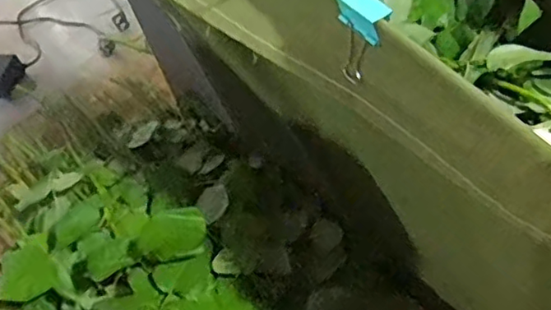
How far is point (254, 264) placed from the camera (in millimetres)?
576

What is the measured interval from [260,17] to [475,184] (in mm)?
183

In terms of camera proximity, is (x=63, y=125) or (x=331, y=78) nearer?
(x=331, y=78)

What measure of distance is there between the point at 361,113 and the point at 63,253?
35.9 centimetres

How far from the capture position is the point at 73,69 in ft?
2.950

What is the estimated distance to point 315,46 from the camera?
0.375 metres

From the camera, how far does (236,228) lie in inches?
23.30

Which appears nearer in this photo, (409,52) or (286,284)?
(409,52)

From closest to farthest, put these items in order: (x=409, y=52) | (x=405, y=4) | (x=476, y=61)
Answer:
(x=409, y=52) → (x=476, y=61) → (x=405, y=4)

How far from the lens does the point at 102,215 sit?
0.626 m

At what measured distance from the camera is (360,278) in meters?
0.576

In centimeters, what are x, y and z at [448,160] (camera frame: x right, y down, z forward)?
(9.6, 0.3, 32.1)

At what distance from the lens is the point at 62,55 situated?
91.2cm

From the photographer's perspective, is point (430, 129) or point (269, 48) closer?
point (430, 129)

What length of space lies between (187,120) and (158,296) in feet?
0.888

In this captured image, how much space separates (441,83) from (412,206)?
13.0cm

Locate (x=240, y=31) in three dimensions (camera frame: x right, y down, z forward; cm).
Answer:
(-2.3, -8.4, 40.3)

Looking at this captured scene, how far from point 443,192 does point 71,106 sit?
574 mm

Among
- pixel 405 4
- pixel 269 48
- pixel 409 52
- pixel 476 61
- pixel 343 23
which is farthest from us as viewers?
pixel 405 4

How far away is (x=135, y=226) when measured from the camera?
626 mm

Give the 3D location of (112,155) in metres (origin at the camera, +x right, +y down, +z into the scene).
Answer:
(-0.196, 0.000, 0.729)

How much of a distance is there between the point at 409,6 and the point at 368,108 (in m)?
0.283

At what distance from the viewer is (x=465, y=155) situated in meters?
0.305
